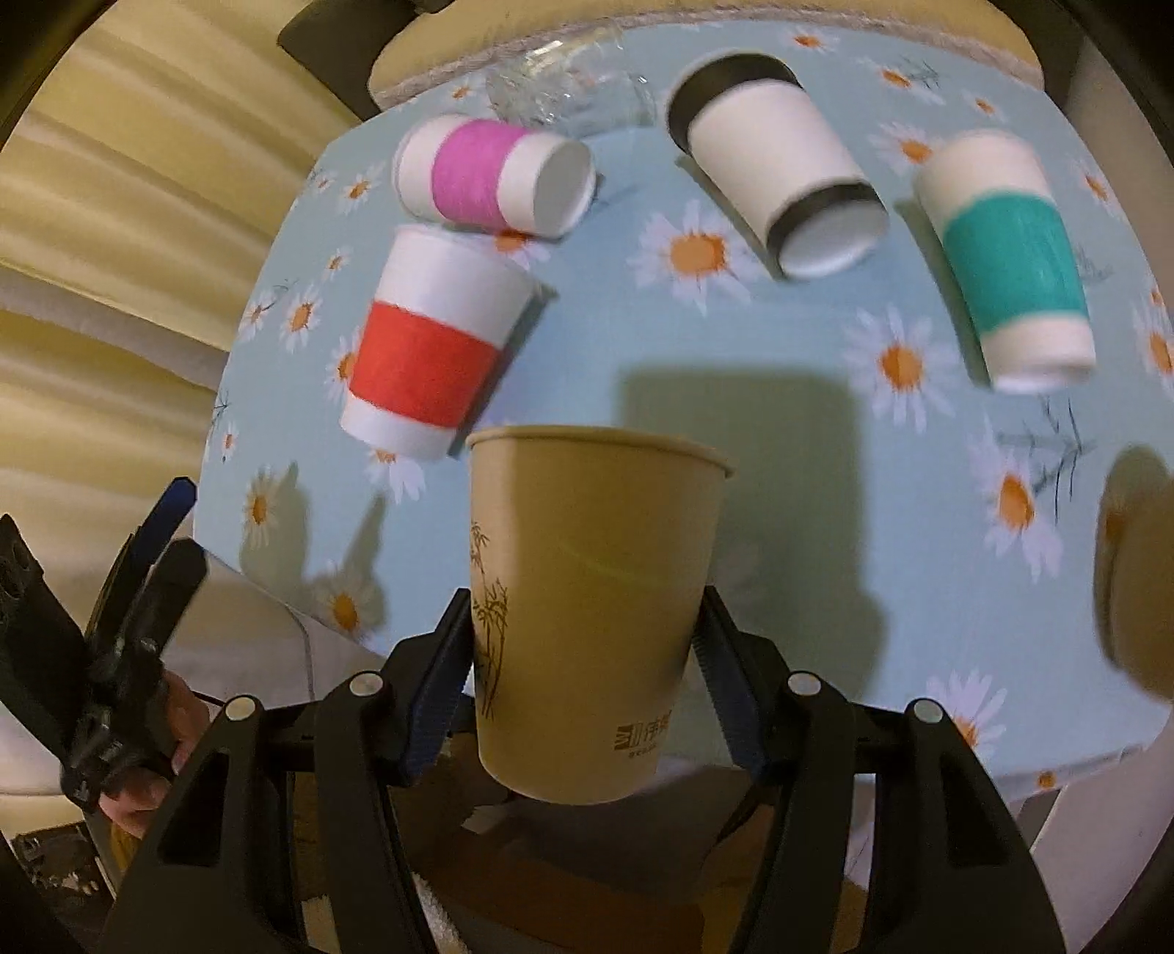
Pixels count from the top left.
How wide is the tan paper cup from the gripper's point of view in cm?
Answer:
The tan paper cup: about 5.2cm.
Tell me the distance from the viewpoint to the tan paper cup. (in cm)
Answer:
I'd say 8.6cm.
